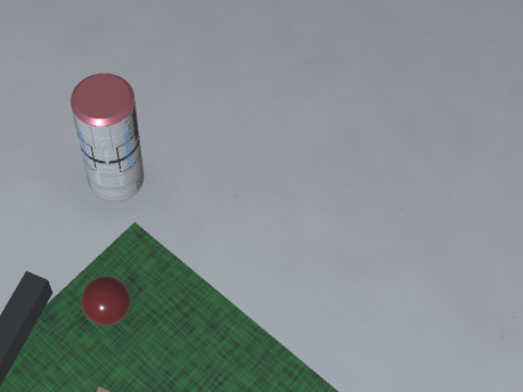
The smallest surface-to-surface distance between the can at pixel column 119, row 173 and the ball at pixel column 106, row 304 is 8.7 centimetres.
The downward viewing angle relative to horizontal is 60 degrees.
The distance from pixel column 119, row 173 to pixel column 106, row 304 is 12.2 centimetres.
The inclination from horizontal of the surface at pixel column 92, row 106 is 0 degrees.
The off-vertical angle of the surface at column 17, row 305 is 90 degrees.
